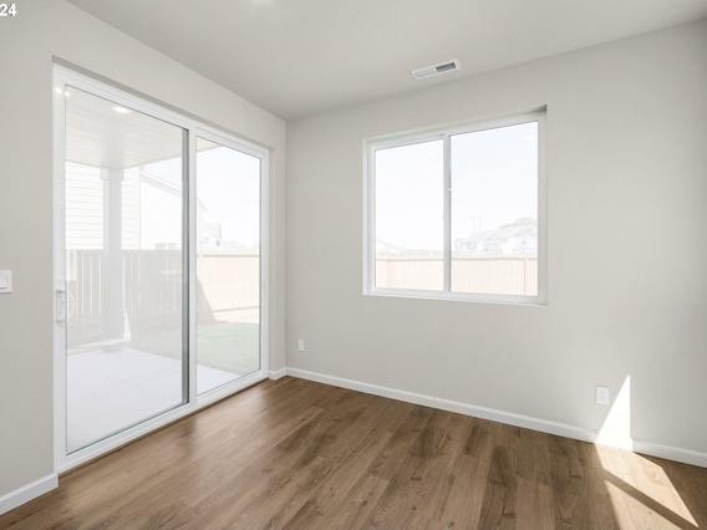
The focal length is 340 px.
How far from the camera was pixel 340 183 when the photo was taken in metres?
3.47

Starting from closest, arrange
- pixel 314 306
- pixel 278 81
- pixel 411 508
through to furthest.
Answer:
pixel 411 508 < pixel 278 81 < pixel 314 306

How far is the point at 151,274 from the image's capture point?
2653mm

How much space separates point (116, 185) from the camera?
7.90 feet

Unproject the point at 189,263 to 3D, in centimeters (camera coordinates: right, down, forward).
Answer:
(-137, -2, 290)

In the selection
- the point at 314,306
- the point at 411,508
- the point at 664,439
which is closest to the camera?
the point at 411,508

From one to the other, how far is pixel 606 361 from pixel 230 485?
8.40 feet

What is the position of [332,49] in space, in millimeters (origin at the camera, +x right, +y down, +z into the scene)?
(-145, -1549, 2467)

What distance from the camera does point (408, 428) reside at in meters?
2.65

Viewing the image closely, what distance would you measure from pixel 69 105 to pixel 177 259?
1.21 m

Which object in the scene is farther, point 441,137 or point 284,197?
point 284,197

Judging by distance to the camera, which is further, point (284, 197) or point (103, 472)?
point (284, 197)

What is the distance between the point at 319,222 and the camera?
3.60m

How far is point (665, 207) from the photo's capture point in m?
2.19

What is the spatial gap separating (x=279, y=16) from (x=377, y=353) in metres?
2.76

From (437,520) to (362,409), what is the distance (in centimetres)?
131

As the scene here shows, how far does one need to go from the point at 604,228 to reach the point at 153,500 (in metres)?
3.24

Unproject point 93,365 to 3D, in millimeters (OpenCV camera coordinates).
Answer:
(-1720, 665, 2306)

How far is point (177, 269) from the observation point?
284 centimetres

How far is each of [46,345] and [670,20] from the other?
420 centimetres

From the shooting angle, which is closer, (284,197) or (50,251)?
(50,251)

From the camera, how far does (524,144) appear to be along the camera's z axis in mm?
2751

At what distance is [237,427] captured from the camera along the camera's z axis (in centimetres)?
267
